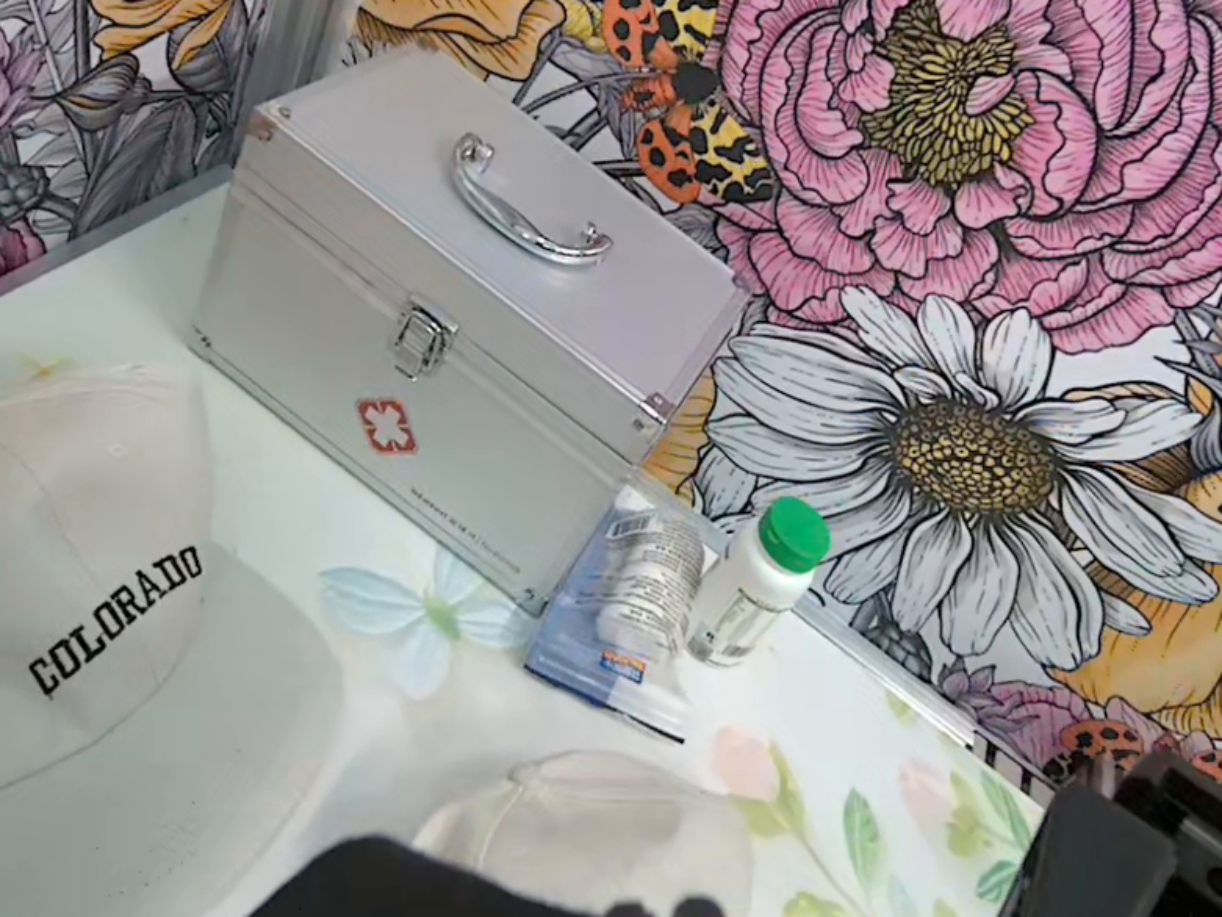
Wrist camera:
(1) Please work out how wide the silver case is. Answer in inches. No need to be exact.
Solution: 10 inches
(2) Estimate the camera's range to the cap near x=22, y=689. Answer in inches. No need to be exact.
Solution: 17 inches
